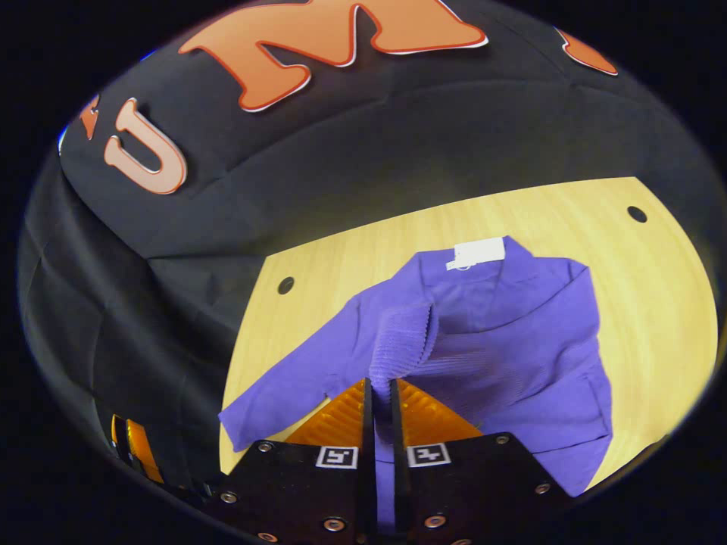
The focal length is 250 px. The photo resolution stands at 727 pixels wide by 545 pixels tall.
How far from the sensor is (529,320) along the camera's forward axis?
28.5 centimetres

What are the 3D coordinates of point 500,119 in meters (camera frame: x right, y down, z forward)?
(0.216, -0.283, 0.271)

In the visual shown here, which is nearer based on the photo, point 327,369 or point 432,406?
point 432,406

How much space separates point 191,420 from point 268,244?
100.5cm

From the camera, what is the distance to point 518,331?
0.283 m

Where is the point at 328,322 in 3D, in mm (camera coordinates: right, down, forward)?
(-68, 108, 457)

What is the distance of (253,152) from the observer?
343 mm

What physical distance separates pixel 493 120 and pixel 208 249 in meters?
0.754

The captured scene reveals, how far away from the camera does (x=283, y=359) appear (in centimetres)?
45.2

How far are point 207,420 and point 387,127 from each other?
1.367 meters

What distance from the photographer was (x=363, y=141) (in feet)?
1.122

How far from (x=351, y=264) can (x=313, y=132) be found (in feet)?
1.060

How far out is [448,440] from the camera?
0.067 metres

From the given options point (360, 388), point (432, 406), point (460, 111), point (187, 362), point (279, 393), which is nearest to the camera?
point (432, 406)

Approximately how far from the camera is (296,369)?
1.395ft

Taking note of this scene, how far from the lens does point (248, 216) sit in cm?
50.5

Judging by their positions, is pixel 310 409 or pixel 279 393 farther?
pixel 279 393

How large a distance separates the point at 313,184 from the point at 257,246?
0.976 feet

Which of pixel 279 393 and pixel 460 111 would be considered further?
pixel 279 393

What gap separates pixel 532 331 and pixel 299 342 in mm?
424

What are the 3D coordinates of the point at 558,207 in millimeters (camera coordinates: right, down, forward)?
(415, -165, 380)

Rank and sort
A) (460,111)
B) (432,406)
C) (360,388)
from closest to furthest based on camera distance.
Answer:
1. (432,406)
2. (360,388)
3. (460,111)

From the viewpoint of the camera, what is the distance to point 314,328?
47.3 cm
